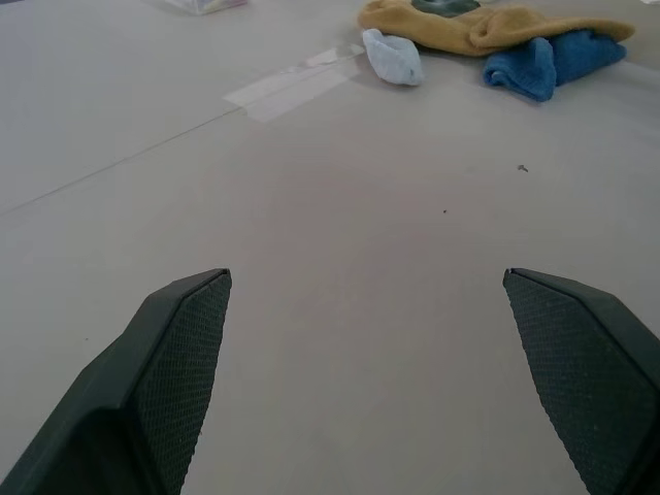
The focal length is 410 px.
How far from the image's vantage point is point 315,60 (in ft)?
1.35

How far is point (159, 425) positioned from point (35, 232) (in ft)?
0.76

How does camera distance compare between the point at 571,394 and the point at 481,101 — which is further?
the point at 481,101

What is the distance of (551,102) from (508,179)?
137 mm

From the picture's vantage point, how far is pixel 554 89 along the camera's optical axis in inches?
14.79

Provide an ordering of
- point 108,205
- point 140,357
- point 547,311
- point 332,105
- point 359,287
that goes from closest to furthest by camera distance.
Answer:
point 140,357 < point 547,311 < point 359,287 < point 108,205 < point 332,105

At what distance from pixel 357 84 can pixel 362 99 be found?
3.0 cm

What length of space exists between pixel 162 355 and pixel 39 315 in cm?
17.7

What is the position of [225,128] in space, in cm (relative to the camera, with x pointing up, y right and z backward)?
(9.5, -8.2, -31.9)

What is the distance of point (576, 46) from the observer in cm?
37.8

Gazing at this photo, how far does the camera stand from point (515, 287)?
0.322ft

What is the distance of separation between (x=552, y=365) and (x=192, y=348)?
0.231ft

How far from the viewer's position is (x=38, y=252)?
22.6 cm

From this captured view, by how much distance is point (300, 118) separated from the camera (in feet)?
1.09

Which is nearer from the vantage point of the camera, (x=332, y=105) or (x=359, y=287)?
(x=359, y=287)

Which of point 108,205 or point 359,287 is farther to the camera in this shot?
point 108,205

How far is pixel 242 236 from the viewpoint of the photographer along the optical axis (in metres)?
0.24

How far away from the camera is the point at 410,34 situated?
1.371 ft

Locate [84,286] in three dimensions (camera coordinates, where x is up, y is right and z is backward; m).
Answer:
(-0.019, -0.128, -0.210)

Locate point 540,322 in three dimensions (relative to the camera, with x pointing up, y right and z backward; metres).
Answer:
(-0.015, 0.045, -0.086)

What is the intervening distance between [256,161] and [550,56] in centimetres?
28.0

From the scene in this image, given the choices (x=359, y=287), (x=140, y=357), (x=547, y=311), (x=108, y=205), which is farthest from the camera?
(x=108, y=205)

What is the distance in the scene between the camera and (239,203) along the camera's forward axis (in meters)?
0.26
